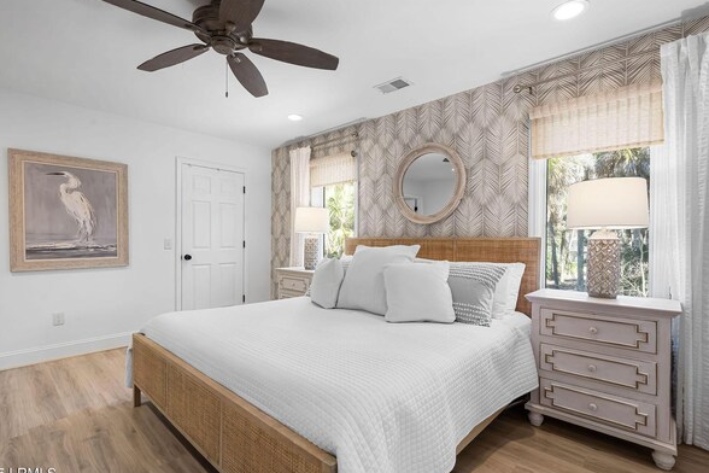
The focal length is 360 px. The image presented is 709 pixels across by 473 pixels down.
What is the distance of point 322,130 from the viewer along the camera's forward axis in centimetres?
429

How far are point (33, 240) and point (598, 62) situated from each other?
4829mm

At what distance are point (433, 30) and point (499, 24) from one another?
38 centimetres

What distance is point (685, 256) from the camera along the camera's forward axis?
208 cm

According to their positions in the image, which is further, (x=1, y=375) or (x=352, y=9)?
(x=1, y=375)

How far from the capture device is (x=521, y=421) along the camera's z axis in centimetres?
231

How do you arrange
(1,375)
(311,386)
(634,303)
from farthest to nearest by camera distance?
1. (1,375)
2. (634,303)
3. (311,386)

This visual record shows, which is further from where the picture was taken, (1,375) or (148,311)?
(148,311)

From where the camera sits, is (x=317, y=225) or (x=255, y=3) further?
(x=317, y=225)

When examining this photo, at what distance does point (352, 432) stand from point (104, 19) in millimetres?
2583

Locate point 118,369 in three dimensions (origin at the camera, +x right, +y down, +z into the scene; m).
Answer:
(-2.08, 1.18, 3.09)

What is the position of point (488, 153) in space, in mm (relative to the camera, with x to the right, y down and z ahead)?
(1105, -679, 2970)

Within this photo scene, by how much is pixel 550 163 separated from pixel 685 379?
158 centimetres

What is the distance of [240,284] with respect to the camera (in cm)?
482

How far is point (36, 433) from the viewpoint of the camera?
2032mm

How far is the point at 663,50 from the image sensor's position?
216 cm

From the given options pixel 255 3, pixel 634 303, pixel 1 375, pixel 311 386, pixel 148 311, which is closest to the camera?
pixel 311 386

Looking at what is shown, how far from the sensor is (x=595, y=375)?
2.03 metres

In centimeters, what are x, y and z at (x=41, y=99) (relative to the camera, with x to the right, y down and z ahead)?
(-291, -127, 326)

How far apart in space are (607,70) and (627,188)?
941 millimetres

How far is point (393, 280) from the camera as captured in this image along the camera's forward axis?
2.28 meters

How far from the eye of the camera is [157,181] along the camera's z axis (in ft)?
13.2

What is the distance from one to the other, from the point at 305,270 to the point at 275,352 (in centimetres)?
229
